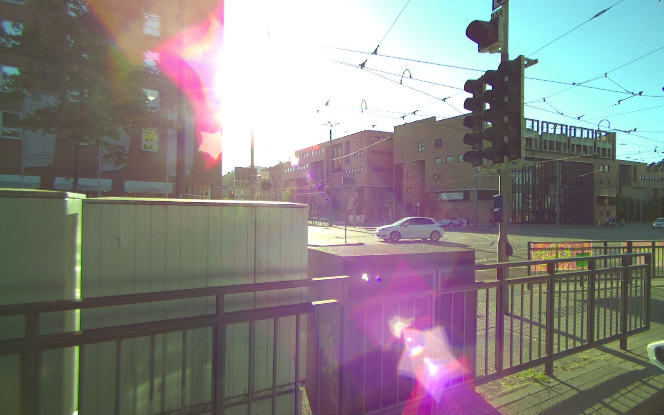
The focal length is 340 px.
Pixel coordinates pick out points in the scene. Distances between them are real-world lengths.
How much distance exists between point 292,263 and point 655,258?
9.30 meters

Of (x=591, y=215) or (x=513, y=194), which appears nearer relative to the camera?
(x=513, y=194)

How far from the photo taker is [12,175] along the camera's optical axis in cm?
2134

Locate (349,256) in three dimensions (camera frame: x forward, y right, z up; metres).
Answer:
(12.28, 0.53, -1.61)

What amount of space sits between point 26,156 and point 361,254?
1878 centimetres

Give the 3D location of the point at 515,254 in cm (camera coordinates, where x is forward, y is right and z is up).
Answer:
(1374, 731, -170)

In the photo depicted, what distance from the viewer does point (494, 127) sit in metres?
4.80

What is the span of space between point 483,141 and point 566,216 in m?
74.3

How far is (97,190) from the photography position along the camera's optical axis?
940 inches

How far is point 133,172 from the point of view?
973 inches

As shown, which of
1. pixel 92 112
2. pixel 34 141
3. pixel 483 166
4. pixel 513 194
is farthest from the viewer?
pixel 513 194

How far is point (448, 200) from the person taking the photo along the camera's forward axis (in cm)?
6645

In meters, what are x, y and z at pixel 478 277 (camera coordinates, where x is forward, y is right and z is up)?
(8.52, 3.60, -1.62)

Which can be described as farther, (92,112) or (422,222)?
(422,222)

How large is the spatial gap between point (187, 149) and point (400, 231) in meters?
14.5

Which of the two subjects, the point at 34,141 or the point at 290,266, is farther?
the point at 34,141

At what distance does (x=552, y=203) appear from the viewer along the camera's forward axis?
57903 millimetres

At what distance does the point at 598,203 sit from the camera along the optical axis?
246ft

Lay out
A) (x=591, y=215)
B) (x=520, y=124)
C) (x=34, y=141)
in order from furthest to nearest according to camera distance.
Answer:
(x=591, y=215) → (x=34, y=141) → (x=520, y=124)

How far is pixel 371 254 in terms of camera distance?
12.8m

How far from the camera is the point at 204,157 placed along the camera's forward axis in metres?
27.0

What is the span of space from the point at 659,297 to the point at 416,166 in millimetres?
69041

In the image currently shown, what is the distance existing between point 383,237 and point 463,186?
47186 millimetres
